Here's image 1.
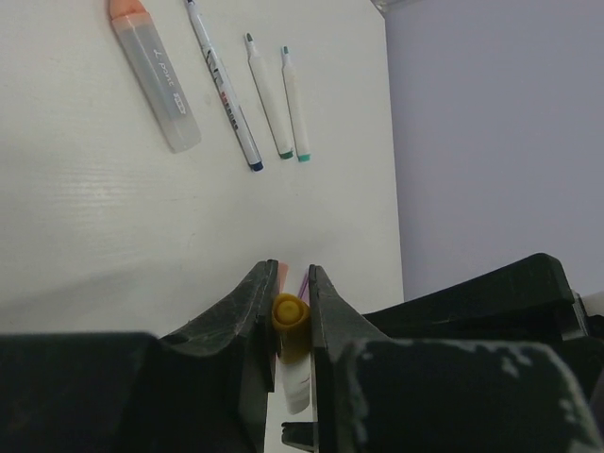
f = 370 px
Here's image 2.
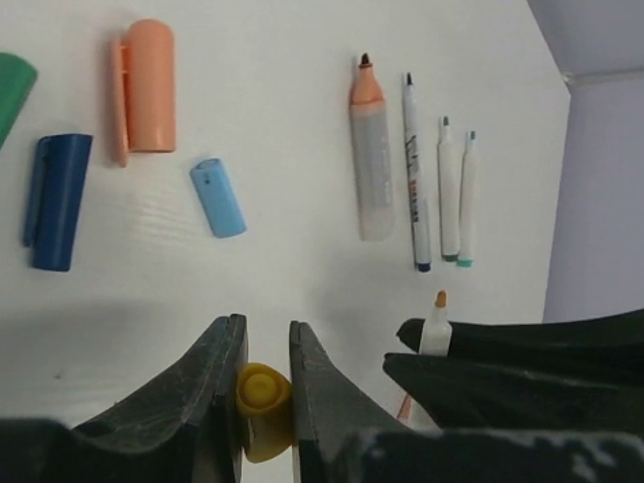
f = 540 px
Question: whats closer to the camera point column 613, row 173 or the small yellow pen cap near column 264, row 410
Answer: the small yellow pen cap near column 264, row 410

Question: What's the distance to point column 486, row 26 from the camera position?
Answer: 47.0 cm

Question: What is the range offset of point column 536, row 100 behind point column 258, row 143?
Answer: 40.0 cm

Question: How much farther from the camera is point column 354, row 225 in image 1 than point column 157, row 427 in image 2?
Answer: 44.5 cm

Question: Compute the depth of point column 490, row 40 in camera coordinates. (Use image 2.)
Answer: 48.4 cm

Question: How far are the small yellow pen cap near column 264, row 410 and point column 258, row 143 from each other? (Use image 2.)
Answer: 15.2 cm

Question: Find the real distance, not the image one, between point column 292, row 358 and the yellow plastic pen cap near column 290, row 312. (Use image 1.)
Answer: 2.1 cm

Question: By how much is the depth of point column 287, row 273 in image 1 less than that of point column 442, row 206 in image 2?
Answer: 6.1 cm

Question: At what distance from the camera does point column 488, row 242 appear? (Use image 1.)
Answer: 69.6 cm

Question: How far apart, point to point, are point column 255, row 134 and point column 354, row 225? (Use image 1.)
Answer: 24.0 cm

